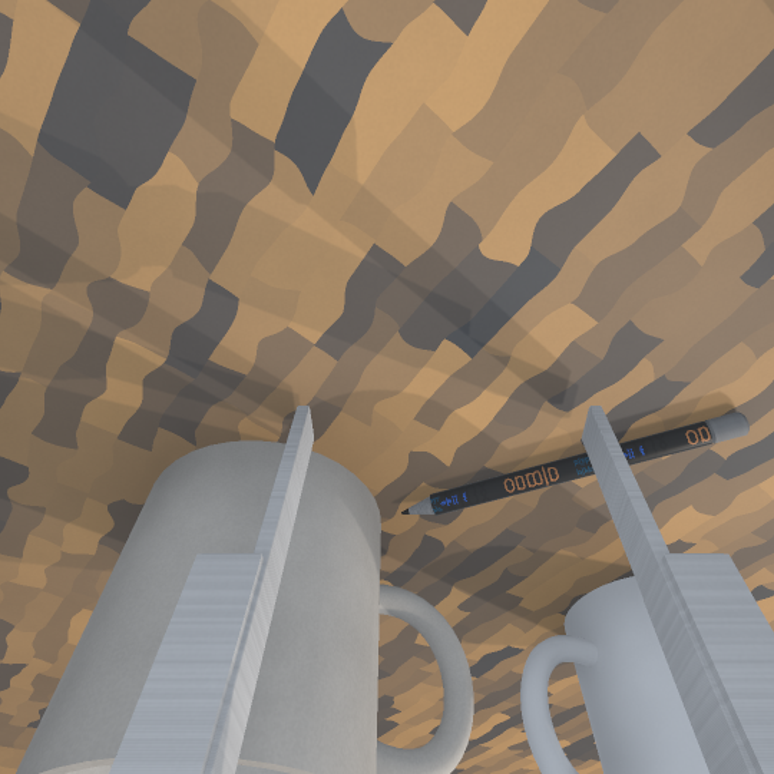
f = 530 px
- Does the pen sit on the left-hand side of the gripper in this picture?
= Nope
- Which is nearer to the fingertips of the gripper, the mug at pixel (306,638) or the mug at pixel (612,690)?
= mug at pixel (306,638)
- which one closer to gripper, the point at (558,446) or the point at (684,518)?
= point at (558,446)
